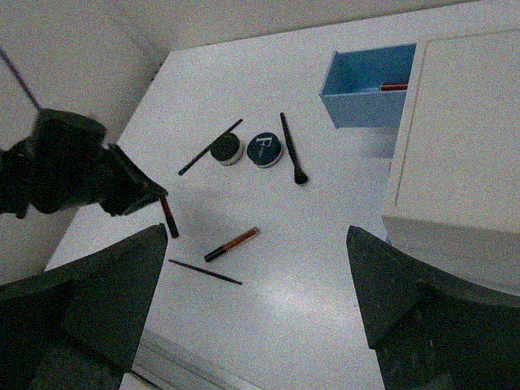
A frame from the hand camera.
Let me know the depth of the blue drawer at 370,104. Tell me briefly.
I'd estimate 0.383 m.
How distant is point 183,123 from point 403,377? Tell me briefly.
0.743 m
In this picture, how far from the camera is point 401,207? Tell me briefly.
Maybe 0.281 m.
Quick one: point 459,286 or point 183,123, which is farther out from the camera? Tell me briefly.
That would be point 183,123.
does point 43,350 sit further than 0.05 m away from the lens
Yes
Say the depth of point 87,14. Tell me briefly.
0.805 m, roughly.
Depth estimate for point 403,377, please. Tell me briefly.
Roughly 0.089 m from the viewpoint.
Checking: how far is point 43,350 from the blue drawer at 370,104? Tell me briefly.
About 0.385 m apart.
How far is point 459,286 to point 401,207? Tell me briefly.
Close to 0.215 m.
